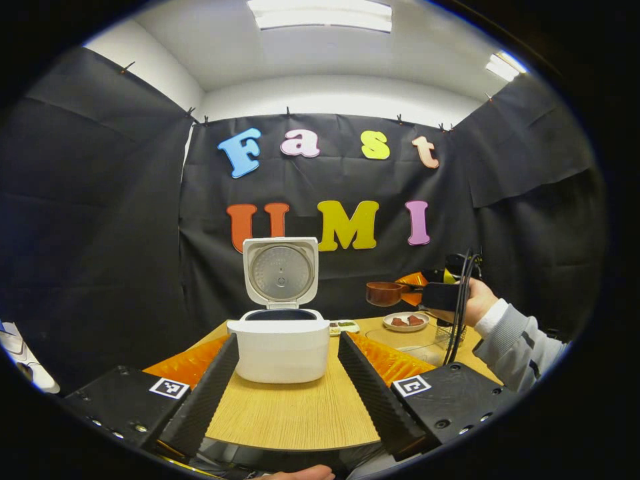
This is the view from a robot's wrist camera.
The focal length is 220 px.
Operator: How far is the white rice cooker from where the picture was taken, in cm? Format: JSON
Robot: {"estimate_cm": 35.0}
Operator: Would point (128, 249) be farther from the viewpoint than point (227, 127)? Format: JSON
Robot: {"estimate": false}
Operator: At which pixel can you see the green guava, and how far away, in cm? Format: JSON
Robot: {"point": null, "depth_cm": null}
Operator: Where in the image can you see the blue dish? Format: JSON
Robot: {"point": null}
